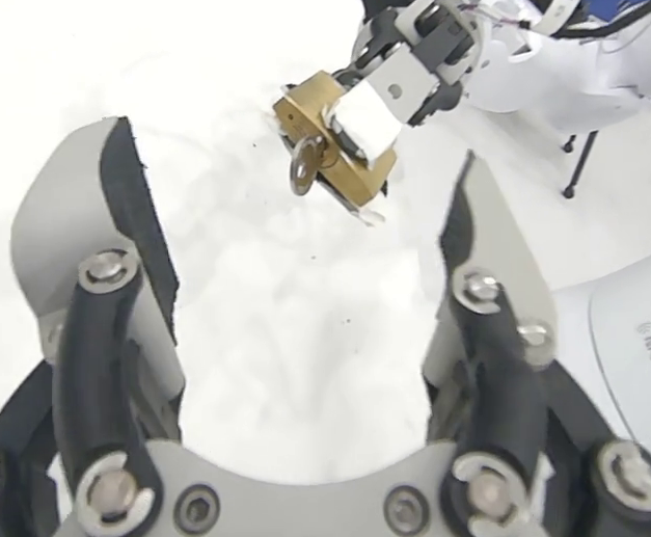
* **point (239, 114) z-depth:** 40 cm.
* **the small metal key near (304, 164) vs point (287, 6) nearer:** The small metal key near (304, 164).
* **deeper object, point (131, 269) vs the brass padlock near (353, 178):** The brass padlock near (353, 178).
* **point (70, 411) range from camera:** 7 cm.
